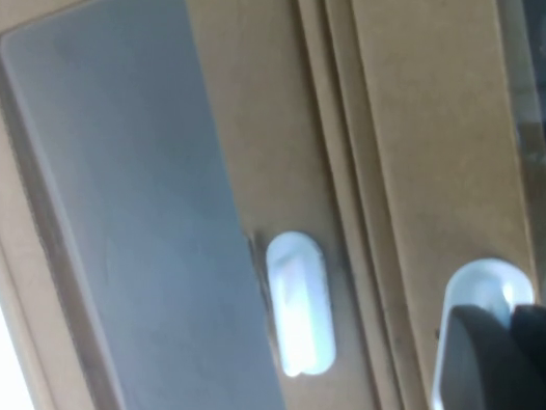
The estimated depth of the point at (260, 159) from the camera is 157 mm.
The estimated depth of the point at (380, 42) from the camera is 138 mm.
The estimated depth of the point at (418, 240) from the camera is 144 mm.
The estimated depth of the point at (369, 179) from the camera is 146 mm.
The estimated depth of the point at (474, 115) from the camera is 135 mm.
